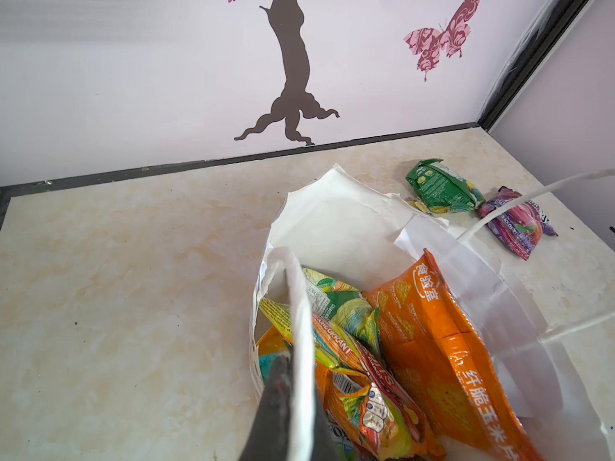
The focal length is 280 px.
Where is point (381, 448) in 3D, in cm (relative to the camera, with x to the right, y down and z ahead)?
(4.3, 12.1, 17.3)

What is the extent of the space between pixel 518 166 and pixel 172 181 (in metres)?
0.823

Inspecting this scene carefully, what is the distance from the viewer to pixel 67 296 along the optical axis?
380 millimetres

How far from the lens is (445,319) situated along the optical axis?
215 millimetres

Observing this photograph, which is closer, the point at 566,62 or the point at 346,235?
the point at 346,235

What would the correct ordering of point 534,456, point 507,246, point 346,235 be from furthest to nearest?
point 507,246, point 346,235, point 534,456

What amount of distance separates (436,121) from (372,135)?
206 mm

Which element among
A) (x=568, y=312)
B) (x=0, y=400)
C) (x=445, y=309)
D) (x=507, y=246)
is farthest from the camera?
(x=507, y=246)

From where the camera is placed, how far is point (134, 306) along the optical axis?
391 millimetres

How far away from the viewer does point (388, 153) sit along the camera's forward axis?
0.678 m

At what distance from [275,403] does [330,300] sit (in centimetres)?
24.3

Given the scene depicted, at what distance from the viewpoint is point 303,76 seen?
54.5 cm

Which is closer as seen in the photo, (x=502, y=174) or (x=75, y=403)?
(x=75, y=403)

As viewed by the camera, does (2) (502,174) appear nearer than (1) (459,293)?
No

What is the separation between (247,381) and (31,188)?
516 mm

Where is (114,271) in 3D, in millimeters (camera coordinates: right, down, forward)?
(-306, 60, 412)

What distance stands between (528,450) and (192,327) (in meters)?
0.365

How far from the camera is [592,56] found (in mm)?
632

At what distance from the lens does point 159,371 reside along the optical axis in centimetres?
35.6

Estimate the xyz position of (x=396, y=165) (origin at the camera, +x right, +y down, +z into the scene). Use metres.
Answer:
(0.204, -0.145, 0.658)

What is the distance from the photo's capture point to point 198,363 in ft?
1.212

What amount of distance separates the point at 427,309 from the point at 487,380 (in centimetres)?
5.2

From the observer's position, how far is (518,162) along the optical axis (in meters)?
0.815
